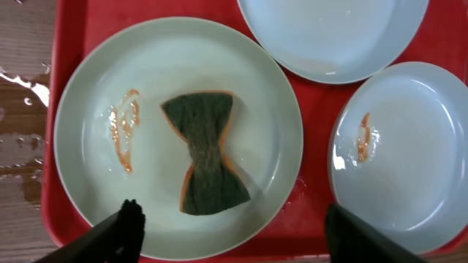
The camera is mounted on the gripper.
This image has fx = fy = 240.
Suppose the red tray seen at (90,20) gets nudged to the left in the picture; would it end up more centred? no
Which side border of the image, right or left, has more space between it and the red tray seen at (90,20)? right
